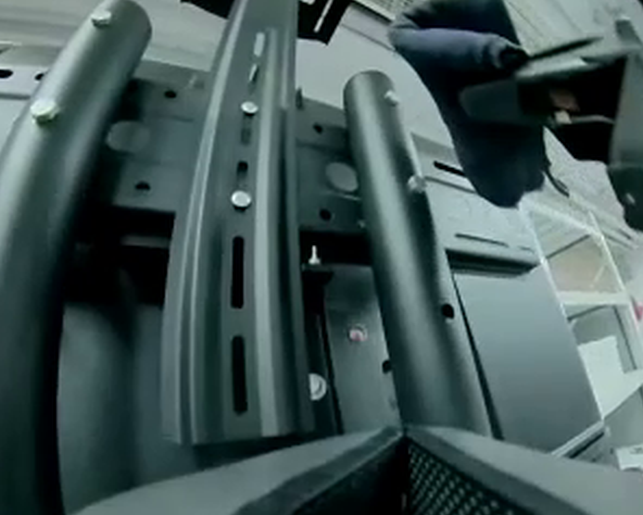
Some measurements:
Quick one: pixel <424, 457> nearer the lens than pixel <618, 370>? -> yes
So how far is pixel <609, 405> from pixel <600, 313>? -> approx. 884 millimeters
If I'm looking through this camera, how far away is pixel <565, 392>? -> approx. 358 millimeters
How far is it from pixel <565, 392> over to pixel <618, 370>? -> approx. 1138 millimeters
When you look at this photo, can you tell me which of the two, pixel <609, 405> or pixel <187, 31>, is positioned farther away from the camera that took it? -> pixel <187, 31>
